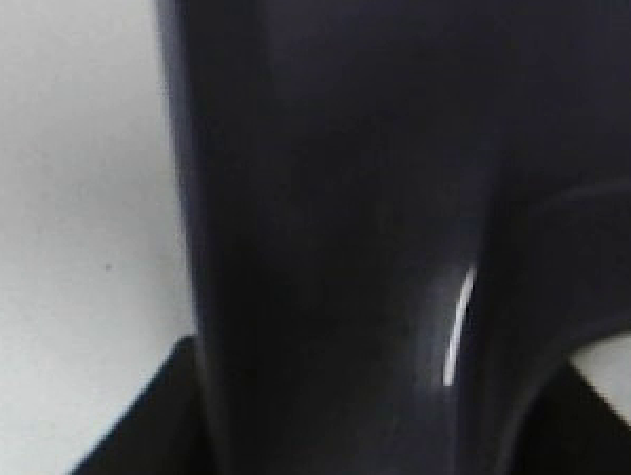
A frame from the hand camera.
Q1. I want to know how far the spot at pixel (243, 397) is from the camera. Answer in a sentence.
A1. As far as I can tell, the spot at pixel (243, 397) is 5.1 inches from the camera.

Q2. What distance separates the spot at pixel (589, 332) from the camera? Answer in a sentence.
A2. The range from the camera to the spot at pixel (589, 332) is 4.7 inches.

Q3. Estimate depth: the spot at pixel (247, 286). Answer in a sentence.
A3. The spot at pixel (247, 286) lies at roughly 4.9 inches from the camera.

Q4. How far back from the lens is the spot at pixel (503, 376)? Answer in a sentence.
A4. From the viewpoint of this photo, the spot at pixel (503, 376) is 4.6 inches away.

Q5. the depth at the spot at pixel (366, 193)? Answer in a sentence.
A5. From the viewpoint of this photo, the spot at pixel (366, 193) is 4.7 inches away.

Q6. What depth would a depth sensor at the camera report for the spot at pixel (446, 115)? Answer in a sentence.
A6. As far as I can tell, the spot at pixel (446, 115) is 4.5 inches from the camera.

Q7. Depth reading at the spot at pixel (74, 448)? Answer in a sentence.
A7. Relative to the camera, the spot at pixel (74, 448) sits at a depth of 5.5 inches.

